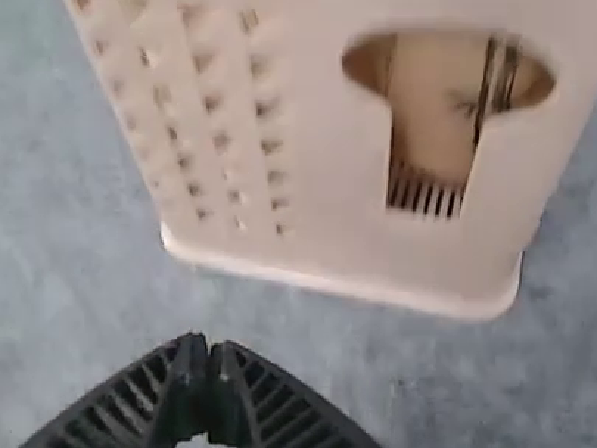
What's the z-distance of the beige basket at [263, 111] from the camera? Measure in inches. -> 6.9 inches
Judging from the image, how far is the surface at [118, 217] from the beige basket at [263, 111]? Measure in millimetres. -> 127 millimetres
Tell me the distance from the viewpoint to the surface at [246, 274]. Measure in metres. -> 0.256 metres
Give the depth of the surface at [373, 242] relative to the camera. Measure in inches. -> 8.8 inches
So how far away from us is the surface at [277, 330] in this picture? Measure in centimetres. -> 24.2 centimetres
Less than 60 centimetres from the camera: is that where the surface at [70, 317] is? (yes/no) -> yes
